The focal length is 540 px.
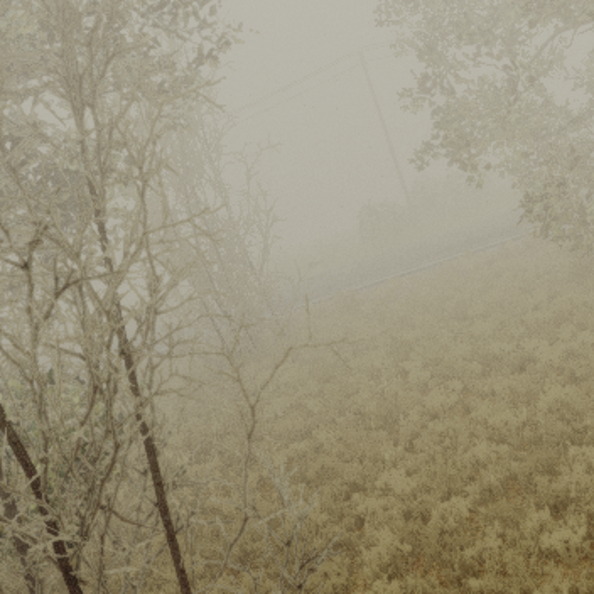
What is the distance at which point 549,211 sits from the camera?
12113mm

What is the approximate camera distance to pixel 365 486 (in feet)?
28.2

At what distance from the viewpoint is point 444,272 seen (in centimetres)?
1950

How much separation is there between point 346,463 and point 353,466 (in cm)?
54

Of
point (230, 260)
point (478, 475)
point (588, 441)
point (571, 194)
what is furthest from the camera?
point (230, 260)

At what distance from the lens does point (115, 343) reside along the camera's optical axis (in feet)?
105

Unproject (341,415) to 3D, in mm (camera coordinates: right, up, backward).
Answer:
(1049, -2578, -11835)

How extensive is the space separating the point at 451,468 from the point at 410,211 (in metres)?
27.8

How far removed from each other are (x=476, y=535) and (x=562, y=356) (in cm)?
471

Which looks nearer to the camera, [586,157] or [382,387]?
[382,387]

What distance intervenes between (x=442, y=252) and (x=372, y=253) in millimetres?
8242

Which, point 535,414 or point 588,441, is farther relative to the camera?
point 535,414

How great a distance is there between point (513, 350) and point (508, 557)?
6.32 m

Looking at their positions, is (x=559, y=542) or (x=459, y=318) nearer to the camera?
(x=559, y=542)

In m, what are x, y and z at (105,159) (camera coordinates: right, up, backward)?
(-1.91, 1.44, -6.01)

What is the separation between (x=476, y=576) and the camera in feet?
20.2

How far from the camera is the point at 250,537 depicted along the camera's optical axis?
837 cm

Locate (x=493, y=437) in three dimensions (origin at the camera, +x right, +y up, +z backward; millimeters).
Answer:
(3193, -2273, -8346)

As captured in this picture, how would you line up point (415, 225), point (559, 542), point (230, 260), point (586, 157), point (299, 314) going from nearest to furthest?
point (559, 542) → point (586, 157) → point (230, 260) → point (299, 314) → point (415, 225)

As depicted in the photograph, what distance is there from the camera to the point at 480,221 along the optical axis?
2727cm

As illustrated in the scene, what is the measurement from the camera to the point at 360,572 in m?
7.15

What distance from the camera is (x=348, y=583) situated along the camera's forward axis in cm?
671

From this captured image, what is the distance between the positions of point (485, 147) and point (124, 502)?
36.2 feet
